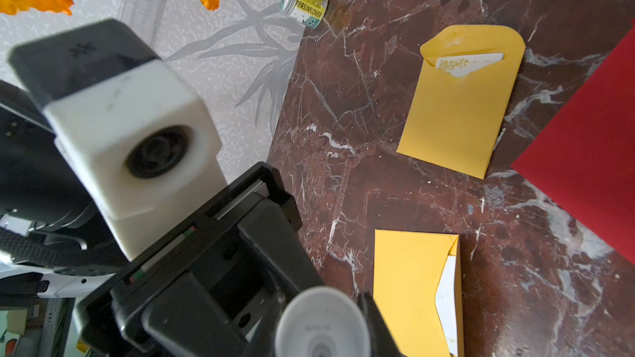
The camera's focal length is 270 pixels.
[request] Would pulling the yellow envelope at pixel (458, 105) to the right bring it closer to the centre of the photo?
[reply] no
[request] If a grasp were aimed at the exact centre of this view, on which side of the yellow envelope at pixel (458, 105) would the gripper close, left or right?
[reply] left
